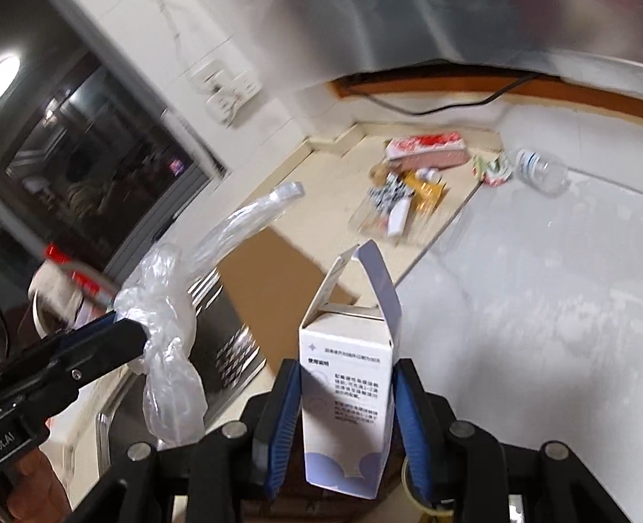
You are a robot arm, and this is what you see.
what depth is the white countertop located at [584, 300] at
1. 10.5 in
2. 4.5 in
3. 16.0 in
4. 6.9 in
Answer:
1. 10.5 in
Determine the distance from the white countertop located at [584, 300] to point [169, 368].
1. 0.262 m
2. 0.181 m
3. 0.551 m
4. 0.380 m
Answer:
4. 0.380 m
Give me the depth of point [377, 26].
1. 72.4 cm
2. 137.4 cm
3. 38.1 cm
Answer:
3. 38.1 cm
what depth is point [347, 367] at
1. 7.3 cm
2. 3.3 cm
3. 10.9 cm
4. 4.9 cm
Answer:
3. 10.9 cm
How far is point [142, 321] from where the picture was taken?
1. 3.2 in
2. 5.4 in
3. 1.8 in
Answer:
2. 5.4 in
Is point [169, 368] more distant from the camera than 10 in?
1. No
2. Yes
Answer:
1. No
